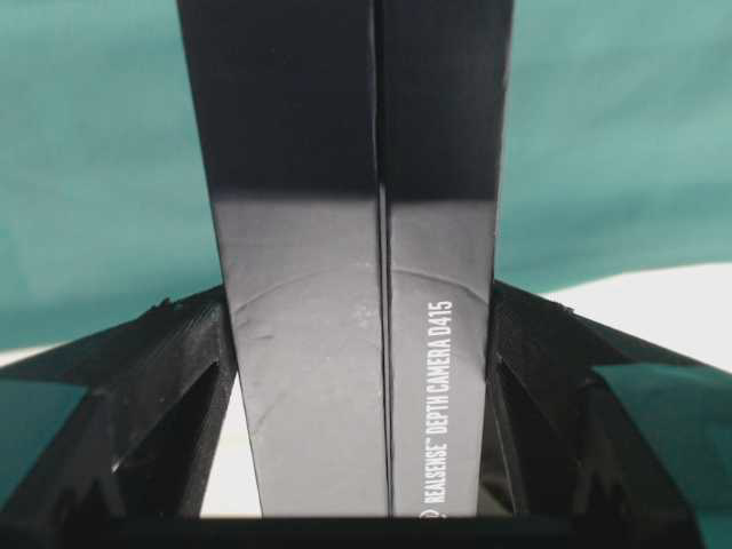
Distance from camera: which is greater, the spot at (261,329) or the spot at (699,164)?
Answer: the spot at (699,164)
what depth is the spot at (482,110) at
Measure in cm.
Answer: approx. 12.8 cm
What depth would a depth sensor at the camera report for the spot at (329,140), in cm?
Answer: approx. 13.0 cm
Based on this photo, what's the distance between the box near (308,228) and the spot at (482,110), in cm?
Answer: approx. 3.8 cm
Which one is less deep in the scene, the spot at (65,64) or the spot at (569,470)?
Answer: the spot at (569,470)
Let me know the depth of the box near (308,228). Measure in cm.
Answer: approx. 13.8 cm
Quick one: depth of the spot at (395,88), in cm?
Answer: approx. 12.6 cm
